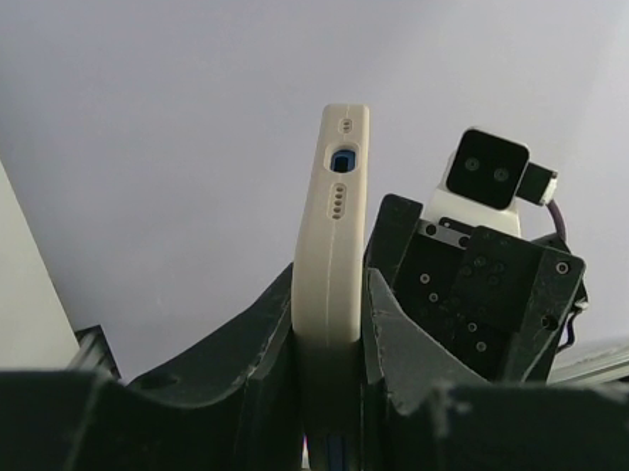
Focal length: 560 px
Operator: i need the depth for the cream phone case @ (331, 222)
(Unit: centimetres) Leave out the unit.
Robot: 10.7
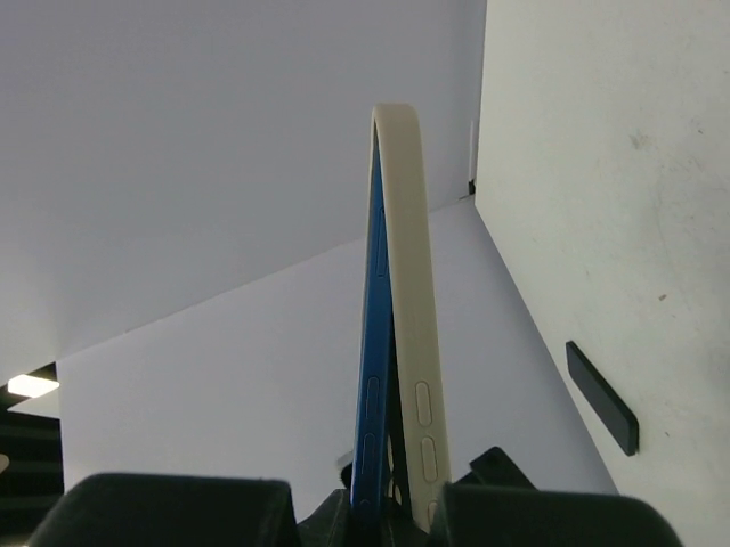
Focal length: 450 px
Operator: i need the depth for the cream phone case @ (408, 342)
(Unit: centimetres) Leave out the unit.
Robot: 10.4
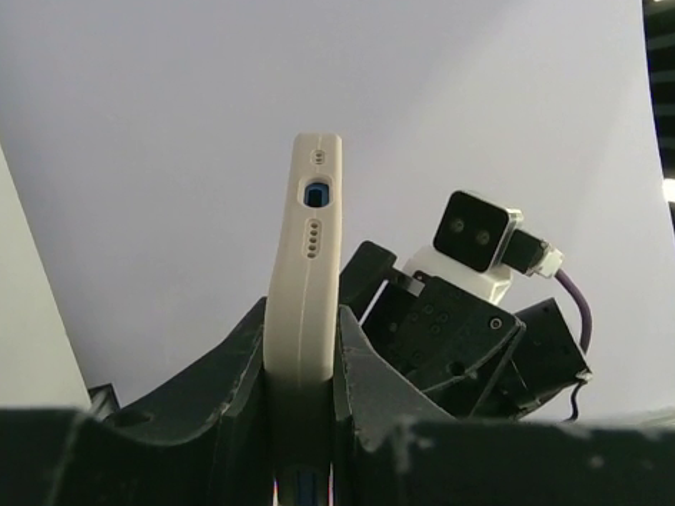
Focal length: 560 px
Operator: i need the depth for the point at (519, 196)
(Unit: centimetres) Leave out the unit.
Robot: 86.1
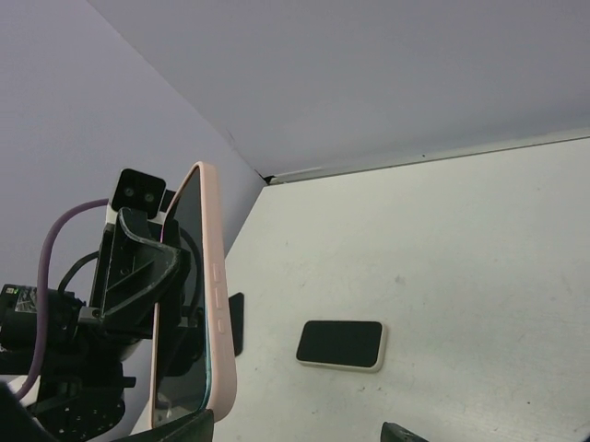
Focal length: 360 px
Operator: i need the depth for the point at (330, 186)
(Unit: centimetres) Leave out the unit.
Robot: 61.3
